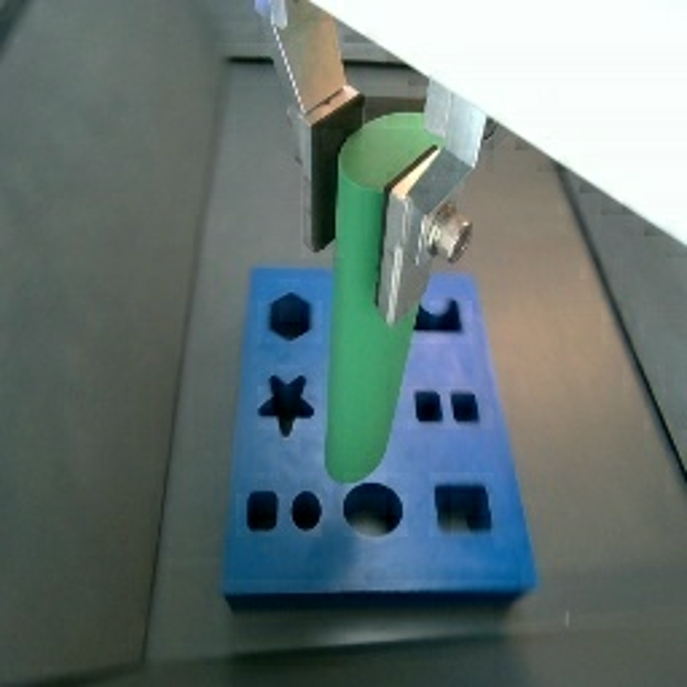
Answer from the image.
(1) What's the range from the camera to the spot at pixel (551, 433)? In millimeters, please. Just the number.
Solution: 416
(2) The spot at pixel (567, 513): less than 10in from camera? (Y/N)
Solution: N
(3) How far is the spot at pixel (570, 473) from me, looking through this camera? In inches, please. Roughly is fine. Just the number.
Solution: 16
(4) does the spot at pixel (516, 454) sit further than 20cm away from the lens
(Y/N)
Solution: Y
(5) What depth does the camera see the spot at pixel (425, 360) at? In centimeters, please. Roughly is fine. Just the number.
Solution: 38
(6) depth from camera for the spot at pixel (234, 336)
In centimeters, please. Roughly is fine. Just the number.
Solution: 44
